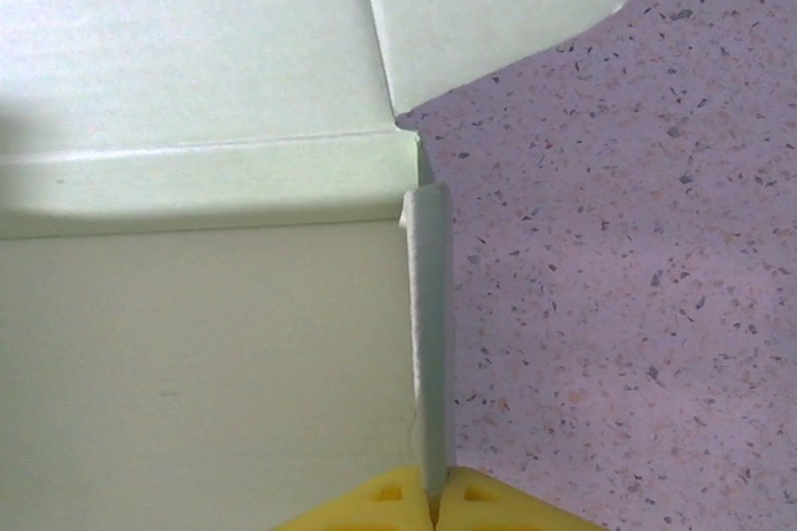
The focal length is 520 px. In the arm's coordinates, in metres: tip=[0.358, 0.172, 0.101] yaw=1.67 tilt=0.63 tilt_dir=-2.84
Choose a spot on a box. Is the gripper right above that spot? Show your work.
Box: pixel (227, 330)
Going straight down, the gripper lands at: (473, 441)
Gap right in the picture ≈ -0.053 m
Gap up in the picture ≈ 0.032 m
Picture right, in the arm's axes = (cos(yaw), sin(yaw)) = (cos(1.67), sin(1.67)) = (-0.099, 0.995)
Picture up, in the arm's axes = (-sin(yaw), cos(yaw)) = (-0.995, -0.099)
Move = gap right × picture right + gap up × picture up = -0.053 × (-0.099, 0.995) + 0.032 × (-0.995, -0.099) = (-0.027, -0.056) m
New position = tip + move = (0.358, 0.172) + (-0.027, -0.056) = (0.331, 0.116) m
Length of the move = √((-0.027)² + (-0.056)²) = 0.062 m
Lined up (within 0.02 m)? 0.062 ≥ 0.02, so no
